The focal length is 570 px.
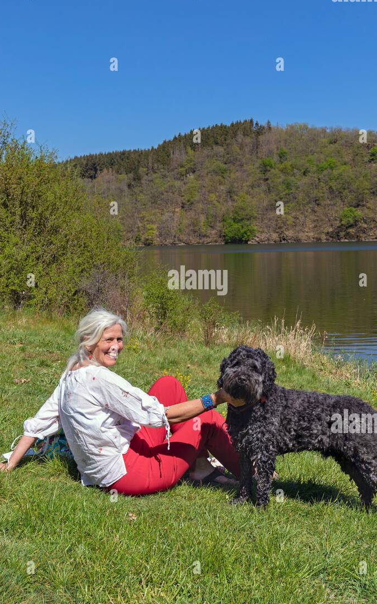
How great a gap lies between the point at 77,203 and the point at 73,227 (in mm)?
2223

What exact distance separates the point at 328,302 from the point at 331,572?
30.0m

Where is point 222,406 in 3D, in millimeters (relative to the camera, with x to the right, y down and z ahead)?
(517, 1578, 8481)

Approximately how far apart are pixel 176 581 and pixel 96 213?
65.6 feet

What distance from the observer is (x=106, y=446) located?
4.44 m

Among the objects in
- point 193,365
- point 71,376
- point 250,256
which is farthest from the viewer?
point 250,256

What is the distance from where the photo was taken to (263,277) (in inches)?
1876

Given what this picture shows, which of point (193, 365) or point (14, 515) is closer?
point (14, 515)

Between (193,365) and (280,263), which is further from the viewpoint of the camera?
(280,263)

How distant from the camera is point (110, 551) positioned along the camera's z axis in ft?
11.3

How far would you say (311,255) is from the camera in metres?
72.9

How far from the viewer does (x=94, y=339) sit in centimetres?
458

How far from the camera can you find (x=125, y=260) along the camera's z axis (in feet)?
72.6

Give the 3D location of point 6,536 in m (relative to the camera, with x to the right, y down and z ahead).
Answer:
(-1.17, 1.50, 3.62)

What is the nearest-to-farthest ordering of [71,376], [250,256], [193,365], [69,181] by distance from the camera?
[71,376] → [193,365] → [69,181] → [250,256]

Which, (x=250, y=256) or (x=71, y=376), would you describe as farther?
(x=250, y=256)

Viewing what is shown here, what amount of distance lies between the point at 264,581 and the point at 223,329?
14.4m

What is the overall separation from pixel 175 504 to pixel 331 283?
39.0 m

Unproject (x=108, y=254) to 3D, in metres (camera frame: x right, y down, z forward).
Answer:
(-3.00, -1.79, 21.24)

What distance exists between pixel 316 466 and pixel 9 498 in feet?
10.8

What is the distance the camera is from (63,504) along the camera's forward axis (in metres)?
4.05

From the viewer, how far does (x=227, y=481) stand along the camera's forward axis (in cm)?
524

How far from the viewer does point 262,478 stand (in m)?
4.57
